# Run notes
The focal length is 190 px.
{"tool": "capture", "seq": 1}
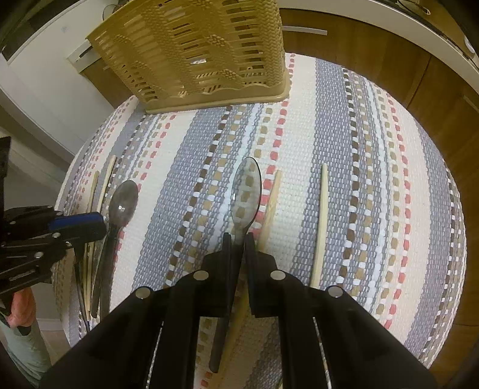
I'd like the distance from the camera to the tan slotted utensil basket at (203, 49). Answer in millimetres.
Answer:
The camera sees the tan slotted utensil basket at (203, 49) at a depth of 121 millimeters.
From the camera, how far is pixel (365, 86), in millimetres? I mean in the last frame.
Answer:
Looking through the camera, pixel (365, 86) is about 154 millimeters away.
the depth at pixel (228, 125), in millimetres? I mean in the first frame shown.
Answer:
Pixel (228, 125) has a depth from the camera of 172 millimeters.
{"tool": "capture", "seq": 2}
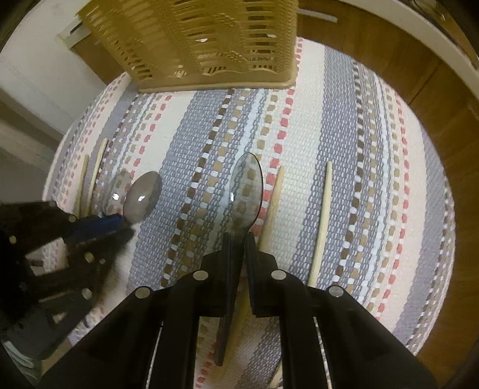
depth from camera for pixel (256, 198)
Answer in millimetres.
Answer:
The depth of pixel (256, 198) is 135 millimeters.
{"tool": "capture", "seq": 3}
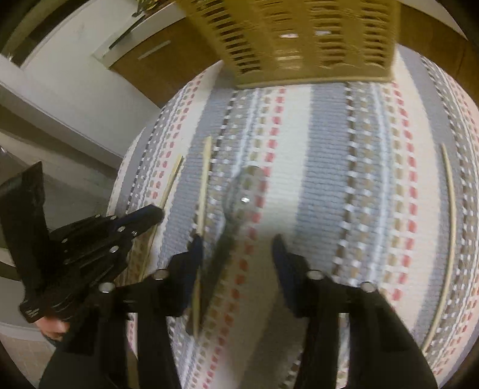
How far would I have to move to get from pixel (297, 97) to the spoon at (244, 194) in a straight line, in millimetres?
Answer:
The distance from pixel (297, 97) to the spoon at (244, 194) is 108 millimeters.
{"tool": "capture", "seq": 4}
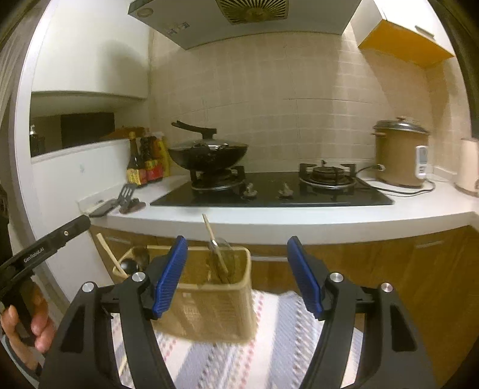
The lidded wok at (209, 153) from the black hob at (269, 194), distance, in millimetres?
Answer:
The straight-line distance between the lidded wok at (209, 153) and the black hob at (269, 194) is 217 millimeters.
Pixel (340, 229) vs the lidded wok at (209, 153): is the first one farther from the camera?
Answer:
no
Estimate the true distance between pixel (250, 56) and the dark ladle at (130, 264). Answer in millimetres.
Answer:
The distance of pixel (250, 56) from the dark ladle at (130, 264) is about 997 millimeters.
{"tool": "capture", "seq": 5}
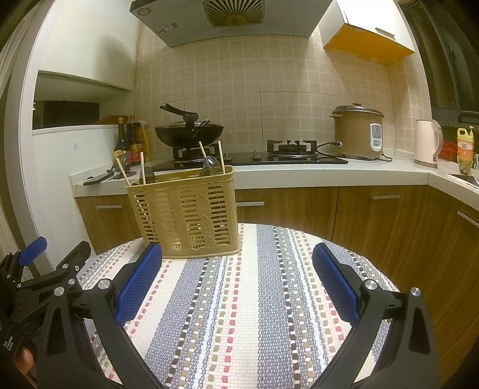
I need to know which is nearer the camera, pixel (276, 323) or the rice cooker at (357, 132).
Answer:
Out of pixel (276, 323) and the rice cooker at (357, 132), closest to the camera is pixel (276, 323).
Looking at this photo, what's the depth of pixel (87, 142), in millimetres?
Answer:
The depth of pixel (87, 142) is 629 millimeters.
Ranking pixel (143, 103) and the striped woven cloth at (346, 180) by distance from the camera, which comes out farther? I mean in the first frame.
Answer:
From the camera's viewpoint, the farther of pixel (143, 103) and the striped woven cloth at (346, 180) is pixel (143, 103).
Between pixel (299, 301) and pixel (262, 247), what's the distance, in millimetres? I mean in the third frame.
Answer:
In the real scene, pixel (299, 301) and pixel (262, 247) are separated by 67 millimeters, point to point.
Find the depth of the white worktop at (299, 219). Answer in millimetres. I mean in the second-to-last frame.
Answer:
The z-distance from the camera to the white worktop at (299, 219) is 376 millimeters.
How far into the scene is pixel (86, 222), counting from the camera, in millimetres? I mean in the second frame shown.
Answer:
In camera coordinates, pixel (86, 222) has a depth of 102 millimeters.
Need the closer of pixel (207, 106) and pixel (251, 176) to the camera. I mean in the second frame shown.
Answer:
Of pixel (207, 106) and pixel (251, 176), the lower depth value goes to pixel (251, 176).
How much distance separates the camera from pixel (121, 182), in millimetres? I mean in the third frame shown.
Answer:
From where the picture was taken, pixel (121, 182) is about 251 millimeters away.
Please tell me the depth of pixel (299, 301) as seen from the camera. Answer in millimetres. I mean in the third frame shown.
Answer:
Measured from the camera, pixel (299, 301) is 71 millimeters away.
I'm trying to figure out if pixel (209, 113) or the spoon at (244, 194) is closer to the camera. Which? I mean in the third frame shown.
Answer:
In the comparison between pixel (209, 113) and the spoon at (244, 194), the closer to the camera is the spoon at (244, 194).
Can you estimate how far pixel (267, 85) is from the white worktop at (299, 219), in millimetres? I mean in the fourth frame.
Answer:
Going straight from the white worktop at (299, 219) to pixel (267, 85) covers 727 millimeters.
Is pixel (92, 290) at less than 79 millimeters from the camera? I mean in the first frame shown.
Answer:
no
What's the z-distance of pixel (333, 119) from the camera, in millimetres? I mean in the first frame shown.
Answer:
From the lens, pixel (333, 119) is about 149 millimeters away.
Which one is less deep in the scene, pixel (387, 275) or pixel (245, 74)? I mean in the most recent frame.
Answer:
Measured from the camera, the closer of pixel (387, 275) and pixel (245, 74) is pixel (387, 275).
